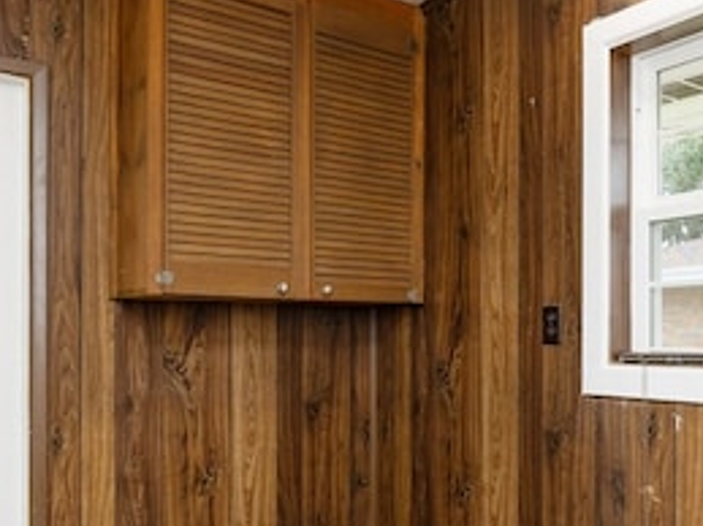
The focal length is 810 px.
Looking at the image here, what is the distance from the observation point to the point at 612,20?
7.28ft

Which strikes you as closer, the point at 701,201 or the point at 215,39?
the point at 701,201

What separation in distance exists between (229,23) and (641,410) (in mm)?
1691

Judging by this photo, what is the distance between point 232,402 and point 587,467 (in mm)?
1300

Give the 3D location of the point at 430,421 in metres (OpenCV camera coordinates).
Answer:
(0.29, 0.58, 2.89)

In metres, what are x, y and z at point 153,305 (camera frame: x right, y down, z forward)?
(-0.65, 0.15, 2.79)

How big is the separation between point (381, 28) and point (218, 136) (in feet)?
2.46

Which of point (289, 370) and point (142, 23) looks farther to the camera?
point (289, 370)

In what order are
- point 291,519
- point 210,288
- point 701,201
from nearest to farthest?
point 701,201, point 210,288, point 291,519

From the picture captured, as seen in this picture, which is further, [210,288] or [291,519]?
[291,519]

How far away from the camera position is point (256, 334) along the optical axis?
2.99 metres

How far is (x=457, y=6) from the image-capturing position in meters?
2.87

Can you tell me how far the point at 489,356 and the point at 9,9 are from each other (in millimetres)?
1802

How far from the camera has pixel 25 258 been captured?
2.58 metres

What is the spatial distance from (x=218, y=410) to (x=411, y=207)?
39.1 inches

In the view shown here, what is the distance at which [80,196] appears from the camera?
2.67 meters

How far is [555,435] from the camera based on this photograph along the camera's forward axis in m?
2.33

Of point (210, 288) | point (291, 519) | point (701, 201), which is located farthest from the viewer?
point (291, 519)

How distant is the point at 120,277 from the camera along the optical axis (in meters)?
2.65

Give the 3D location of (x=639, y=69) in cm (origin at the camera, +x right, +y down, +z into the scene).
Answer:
(81, -54, 227)

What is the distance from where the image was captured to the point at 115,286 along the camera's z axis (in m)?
2.68

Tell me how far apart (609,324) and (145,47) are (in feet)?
5.16

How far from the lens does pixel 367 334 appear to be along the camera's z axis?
3.20m
